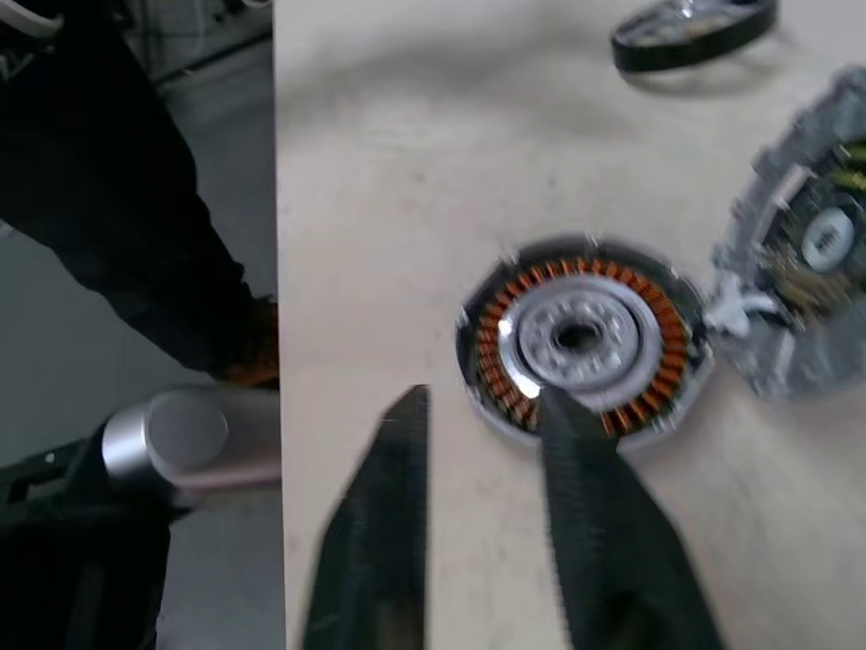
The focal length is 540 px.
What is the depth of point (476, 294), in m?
0.214
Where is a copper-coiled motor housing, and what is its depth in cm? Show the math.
Location: (587, 317)
Opposite edges: (456, 338), (705, 341)
Size in the image = sqrt((705 - 456)^2 + (341 - 338)^2) = 249 px
True size: about 8.8 cm
Depth = focal length * true size / size in the image = 540 * 8.8 / 249 = 19.1 cm
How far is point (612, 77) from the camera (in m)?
0.307
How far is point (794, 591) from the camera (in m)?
0.159
